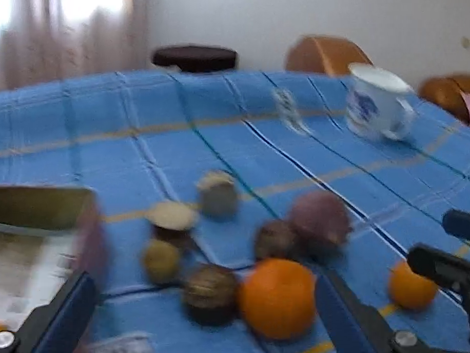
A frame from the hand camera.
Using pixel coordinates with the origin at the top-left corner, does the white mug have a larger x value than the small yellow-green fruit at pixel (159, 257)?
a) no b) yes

b

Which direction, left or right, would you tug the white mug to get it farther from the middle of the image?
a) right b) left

a

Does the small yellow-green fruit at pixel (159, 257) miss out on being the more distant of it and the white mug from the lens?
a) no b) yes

b

